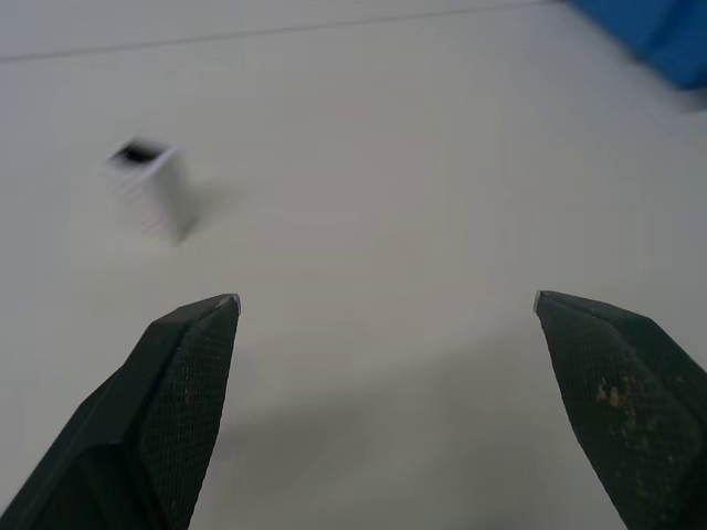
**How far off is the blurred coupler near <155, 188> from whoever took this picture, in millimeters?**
about 141 mm

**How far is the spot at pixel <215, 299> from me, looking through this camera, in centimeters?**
about 9.5 cm

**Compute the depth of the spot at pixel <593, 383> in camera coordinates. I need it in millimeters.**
about 77 mm

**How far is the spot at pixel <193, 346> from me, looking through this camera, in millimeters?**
about 75 mm

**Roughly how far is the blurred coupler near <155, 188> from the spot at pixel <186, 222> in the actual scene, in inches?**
about 0.9 in

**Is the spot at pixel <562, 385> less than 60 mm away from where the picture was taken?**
no

